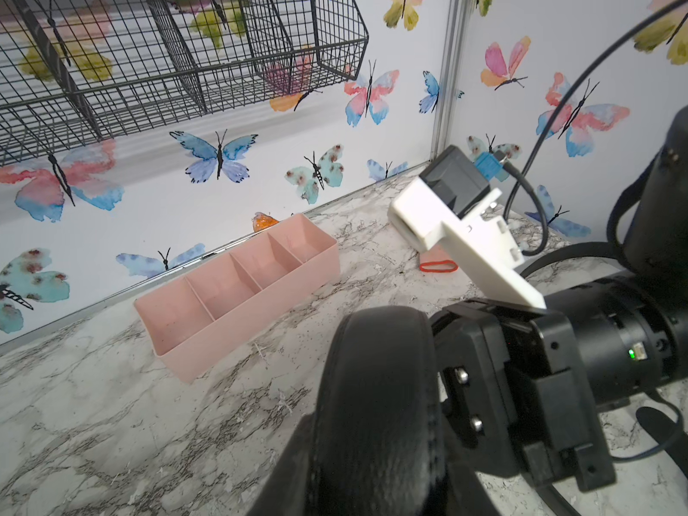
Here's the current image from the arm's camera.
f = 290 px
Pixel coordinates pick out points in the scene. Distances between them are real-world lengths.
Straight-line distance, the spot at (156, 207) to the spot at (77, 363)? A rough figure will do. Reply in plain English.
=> approx 0.25m
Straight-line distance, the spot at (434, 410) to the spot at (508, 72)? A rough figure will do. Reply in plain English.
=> approx 0.74m
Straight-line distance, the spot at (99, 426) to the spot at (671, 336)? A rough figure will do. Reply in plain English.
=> approx 0.55m
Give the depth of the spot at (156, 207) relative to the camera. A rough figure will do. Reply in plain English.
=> Approximately 0.53m.
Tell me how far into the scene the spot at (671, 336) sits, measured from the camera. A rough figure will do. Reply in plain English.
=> It's roughly 0.12m from the lens.
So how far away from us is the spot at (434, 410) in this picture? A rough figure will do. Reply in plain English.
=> About 0.07m from the camera.
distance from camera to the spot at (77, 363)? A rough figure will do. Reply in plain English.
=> I'd estimate 0.45m.
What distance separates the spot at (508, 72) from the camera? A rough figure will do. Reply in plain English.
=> Its depth is about 0.60m.
